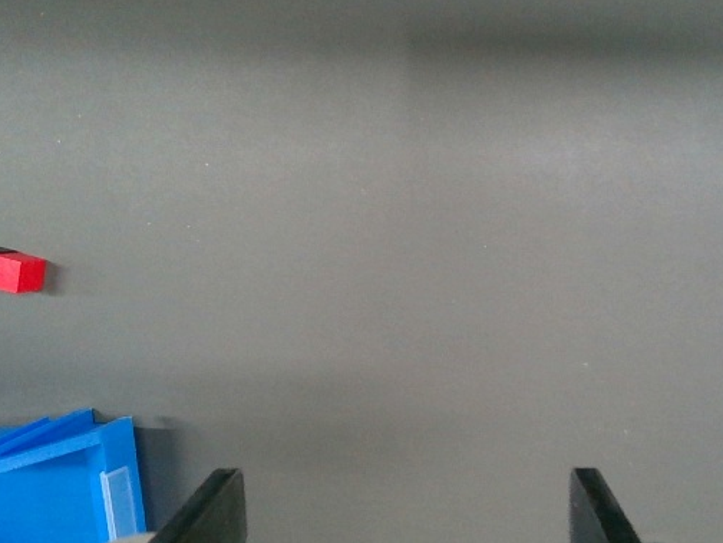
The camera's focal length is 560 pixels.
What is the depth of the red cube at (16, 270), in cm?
60.4
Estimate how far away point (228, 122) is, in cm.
58.6
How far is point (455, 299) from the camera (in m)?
0.594
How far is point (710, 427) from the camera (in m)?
0.594
